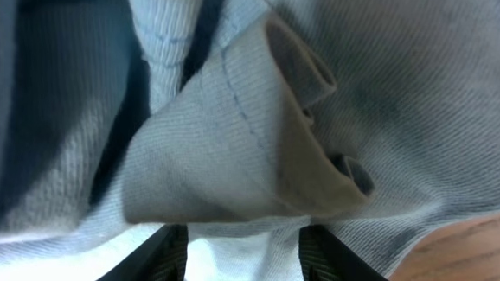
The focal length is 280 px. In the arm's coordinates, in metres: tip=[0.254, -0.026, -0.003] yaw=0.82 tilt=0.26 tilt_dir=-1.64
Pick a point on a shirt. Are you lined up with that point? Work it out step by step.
Shirt: at (227, 141)
Going straight down, the gripper lands at: (241, 234)
Gap right in the picture ≈ -0.001 m
Gap up in the picture ≈ 0.045 m
Picture right, in the arm's axes = (cos(yaw), sin(yaw)) = (cos(0.82), sin(0.82)) = (0.682, 0.731)
Picture up, in the arm's axes = (-sin(yaw), cos(yaw)) = (-0.731, 0.682)
Move = gap right * picture right + gap up * picture up = -0.001 * (0.682, 0.731) + 0.045 * (-0.731, 0.682) = (-0.034, 0.030) m
Goal = tip + move = (0.254, -0.026) + (-0.034, 0.030) = (0.220, 0.004) m
Length of the move = sqrt((-0.034)^2 + 0.030^2) = 0.045 m
Lined up (within 0.02 m)? 0.045 >= 0.02, so no
